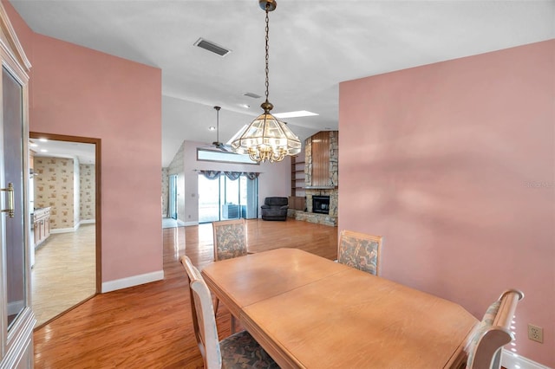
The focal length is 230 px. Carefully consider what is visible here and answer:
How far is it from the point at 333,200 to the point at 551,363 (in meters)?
6.85

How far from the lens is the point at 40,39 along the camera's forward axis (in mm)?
2592

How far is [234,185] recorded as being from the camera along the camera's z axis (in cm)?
973

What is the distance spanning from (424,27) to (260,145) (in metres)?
1.84

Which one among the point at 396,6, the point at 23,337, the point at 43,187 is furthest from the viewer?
the point at 43,187

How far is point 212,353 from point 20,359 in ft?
3.66

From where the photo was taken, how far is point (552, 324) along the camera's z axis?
6.14ft

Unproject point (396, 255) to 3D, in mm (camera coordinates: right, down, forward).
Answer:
(1460, 876, 2824)

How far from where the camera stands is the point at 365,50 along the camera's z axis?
2.55 m

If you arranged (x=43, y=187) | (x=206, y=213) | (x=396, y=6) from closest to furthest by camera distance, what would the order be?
(x=396, y=6) < (x=43, y=187) < (x=206, y=213)

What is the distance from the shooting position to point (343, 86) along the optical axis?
11.1ft

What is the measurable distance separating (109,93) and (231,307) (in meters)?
3.14

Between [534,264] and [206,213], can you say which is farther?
[206,213]

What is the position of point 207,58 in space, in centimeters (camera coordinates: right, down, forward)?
(-89, -161, 294)

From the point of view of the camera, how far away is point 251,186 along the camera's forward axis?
10.1 m

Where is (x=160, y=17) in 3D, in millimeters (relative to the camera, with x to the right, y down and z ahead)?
(-1104, -1580, 2184)

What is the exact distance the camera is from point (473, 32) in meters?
2.04

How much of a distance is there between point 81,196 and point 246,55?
8.56 m

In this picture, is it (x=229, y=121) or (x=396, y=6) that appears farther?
(x=229, y=121)

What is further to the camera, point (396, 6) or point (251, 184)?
point (251, 184)

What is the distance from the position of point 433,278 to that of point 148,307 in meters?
3.23

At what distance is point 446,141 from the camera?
243cm

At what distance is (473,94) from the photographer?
2264 mm
